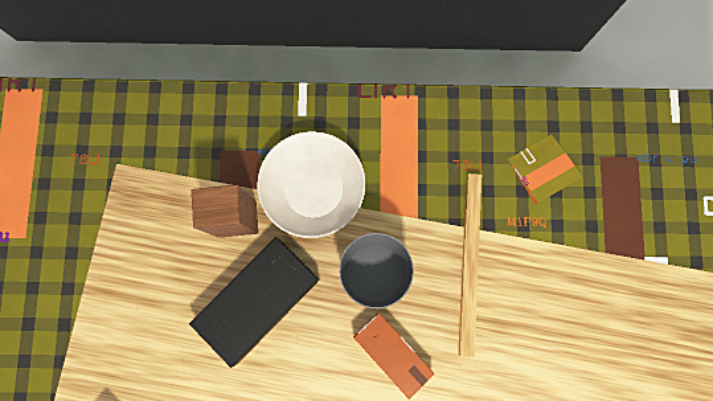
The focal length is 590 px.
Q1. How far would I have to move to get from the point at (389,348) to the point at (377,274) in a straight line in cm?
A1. 7.0

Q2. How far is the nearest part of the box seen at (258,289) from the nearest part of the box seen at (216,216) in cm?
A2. 1.9

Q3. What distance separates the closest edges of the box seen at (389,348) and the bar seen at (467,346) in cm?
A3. 2.8

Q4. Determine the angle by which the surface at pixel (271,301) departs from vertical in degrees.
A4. 90

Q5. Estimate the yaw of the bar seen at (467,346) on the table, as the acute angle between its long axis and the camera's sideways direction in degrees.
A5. 86

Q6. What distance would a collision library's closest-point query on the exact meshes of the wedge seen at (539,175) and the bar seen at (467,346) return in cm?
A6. 3.3

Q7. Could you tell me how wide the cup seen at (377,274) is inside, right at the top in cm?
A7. 6.0

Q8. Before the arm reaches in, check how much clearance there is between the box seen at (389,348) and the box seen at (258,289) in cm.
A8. 5.8

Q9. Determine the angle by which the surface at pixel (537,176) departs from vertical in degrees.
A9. 80

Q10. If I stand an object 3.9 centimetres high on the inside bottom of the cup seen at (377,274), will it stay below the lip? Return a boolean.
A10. True

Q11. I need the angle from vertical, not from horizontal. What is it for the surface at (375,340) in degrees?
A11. 90

